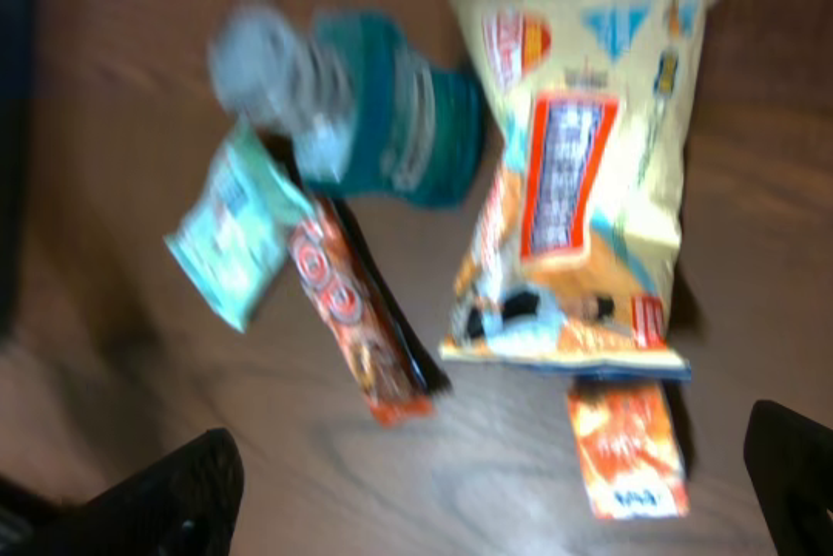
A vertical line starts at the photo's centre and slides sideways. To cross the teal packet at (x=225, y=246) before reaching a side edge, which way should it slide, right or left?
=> Left.
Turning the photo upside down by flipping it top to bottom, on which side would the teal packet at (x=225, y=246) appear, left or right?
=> Left.
